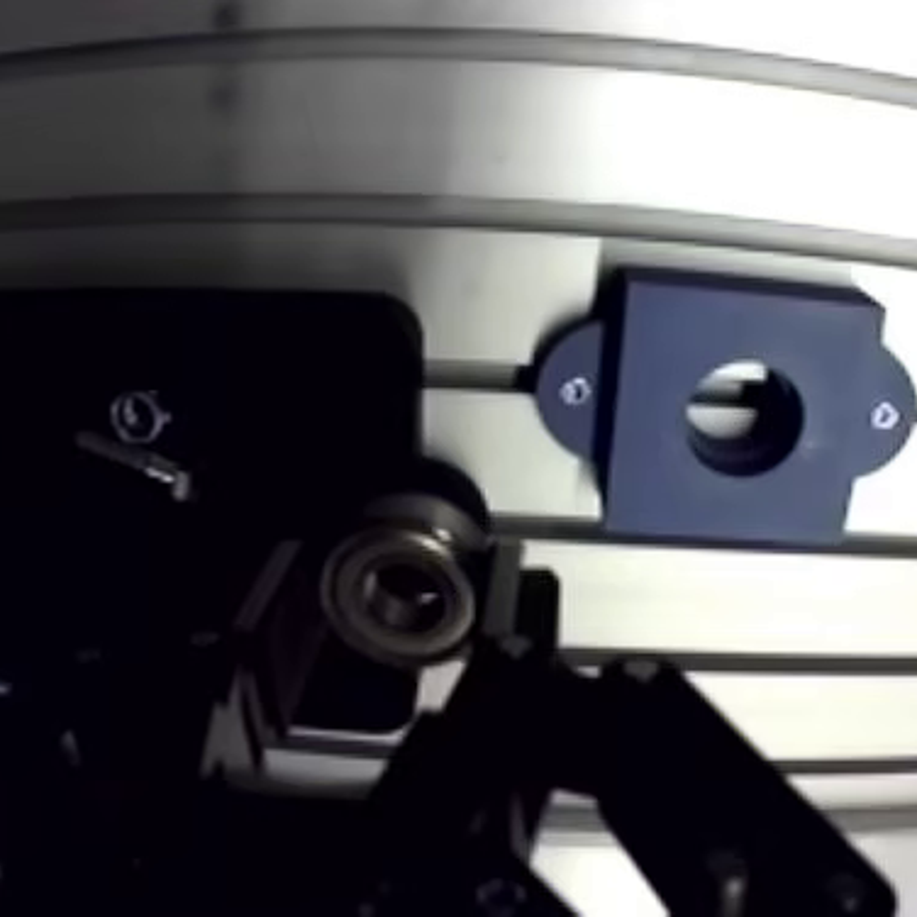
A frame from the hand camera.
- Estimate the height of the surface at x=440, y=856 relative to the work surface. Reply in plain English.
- Its height is 20.8 cm.
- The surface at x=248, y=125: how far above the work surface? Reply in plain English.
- Its height is 0.0 cm.
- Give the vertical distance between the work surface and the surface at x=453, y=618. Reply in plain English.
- It's 12.1 cm up.
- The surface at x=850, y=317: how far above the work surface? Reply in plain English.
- It's 2.4 cm up.
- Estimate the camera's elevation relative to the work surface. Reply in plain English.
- The camera is at 27.2 cm.
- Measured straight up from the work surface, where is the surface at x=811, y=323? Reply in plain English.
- Its height is 2.4 cm.
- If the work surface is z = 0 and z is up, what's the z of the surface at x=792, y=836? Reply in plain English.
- Its height is 20.2 cm.
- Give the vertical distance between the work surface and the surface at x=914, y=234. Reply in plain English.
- Its height is 0.0 cm.
